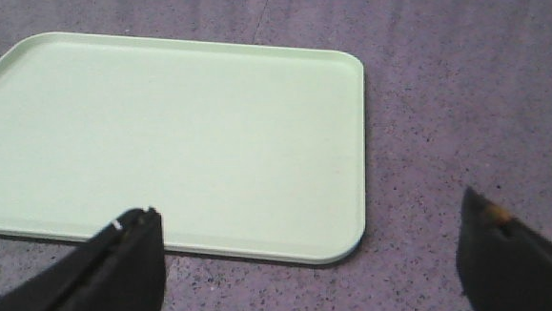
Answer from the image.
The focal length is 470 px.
> Side offset from my fingertips to the tray at (x=238, y=139) in inches?
Left by 2.2 inches
> How far does the hand need to go straight ahead to be even with the tray at (x=238, y=139) in inches?
10.8 inches
